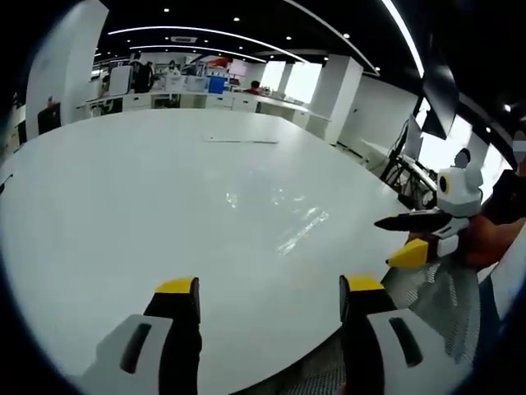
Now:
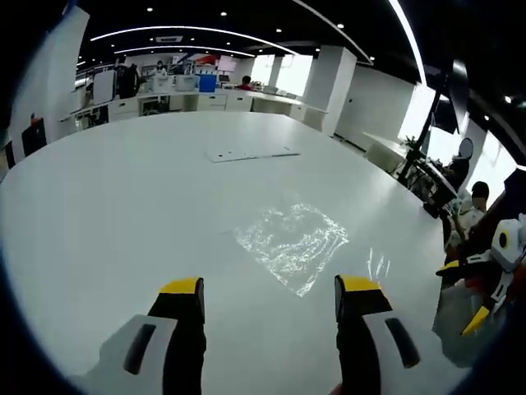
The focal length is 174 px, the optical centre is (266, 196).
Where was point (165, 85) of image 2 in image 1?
[177, 84]
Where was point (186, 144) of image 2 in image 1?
[188, 130]
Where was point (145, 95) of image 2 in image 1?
[157, 91]
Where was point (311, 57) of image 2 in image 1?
[320, 65]
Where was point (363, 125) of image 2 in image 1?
[366, 135]
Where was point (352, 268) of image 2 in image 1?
[289, 212]
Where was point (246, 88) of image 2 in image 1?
[255, 92]
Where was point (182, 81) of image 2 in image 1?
[193, 81]
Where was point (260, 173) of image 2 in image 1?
[238, 151]
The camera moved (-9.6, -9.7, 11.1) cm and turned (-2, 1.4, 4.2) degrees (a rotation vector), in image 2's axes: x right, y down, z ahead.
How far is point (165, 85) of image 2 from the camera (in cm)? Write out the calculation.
Same point in image 1: (177, 84)
Lens distortion: too large to triangulate
Estimated depth ≈ 142.4 cm
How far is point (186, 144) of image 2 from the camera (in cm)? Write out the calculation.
Same point in image 1: (188, 130)
Lens distortion: too large to triangulate
Estimated depth ≈ 45.5 cm
